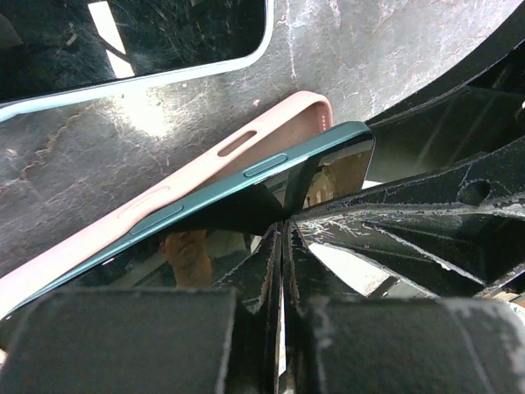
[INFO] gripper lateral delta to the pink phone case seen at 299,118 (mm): right 8
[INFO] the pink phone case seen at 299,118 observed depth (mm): 157
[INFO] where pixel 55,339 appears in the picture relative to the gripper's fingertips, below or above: below
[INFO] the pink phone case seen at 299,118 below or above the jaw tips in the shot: above
